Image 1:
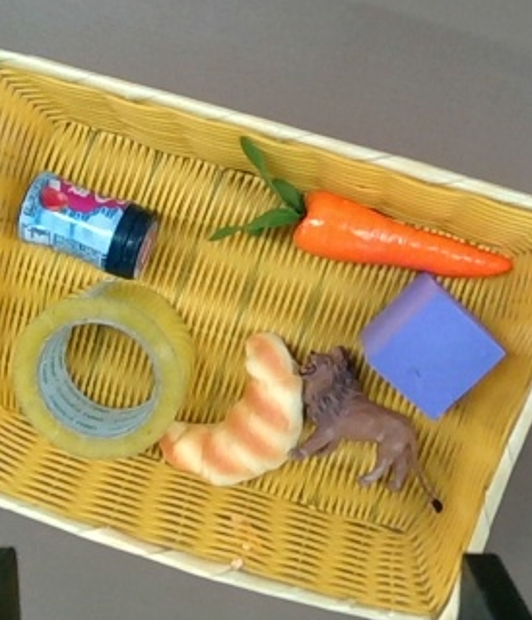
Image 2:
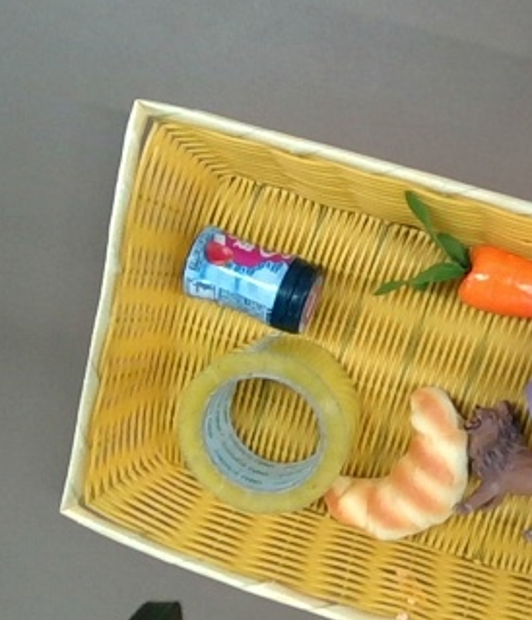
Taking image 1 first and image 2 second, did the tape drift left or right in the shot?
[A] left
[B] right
B
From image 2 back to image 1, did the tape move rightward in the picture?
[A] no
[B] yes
A
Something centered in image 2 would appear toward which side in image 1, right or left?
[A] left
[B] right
A
